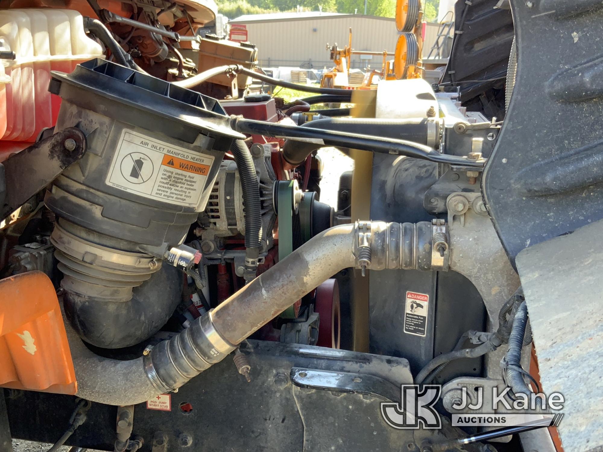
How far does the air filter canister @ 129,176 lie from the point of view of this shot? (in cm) The air filter canister @ 129,176 sits about 154.6 cm away.
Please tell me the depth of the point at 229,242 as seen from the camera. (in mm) Close to 2038 mm.
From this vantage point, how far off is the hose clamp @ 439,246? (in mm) 1588 mm.
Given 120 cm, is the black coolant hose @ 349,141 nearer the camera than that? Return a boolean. false
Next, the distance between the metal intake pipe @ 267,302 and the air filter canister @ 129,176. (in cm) Looks like 38.6 cm.
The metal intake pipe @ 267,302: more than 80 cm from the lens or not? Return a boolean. true
